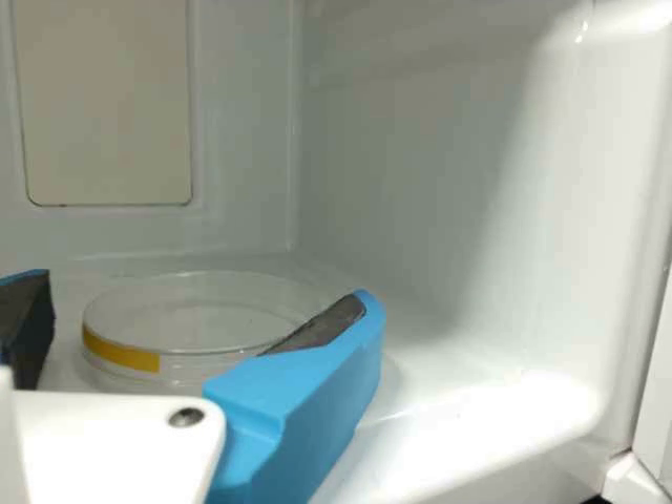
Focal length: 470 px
the surface at (297, 162) or the surface at (666, 246) in front = the surface at (666, 246)
the surface at (1, 167) distance from lens = 25.8 centimetres
3D dist the surface at (1, 167) to the surface at (272, 106) = 16.0 centimetres
the surface at (290, 120) depth value = 32.4 centimetres
range to the surface at (272, 106) = 31.9 centimetres
3D dist the surface at (290, 120) to the surface at (666, 246) = 23.7 centimetres
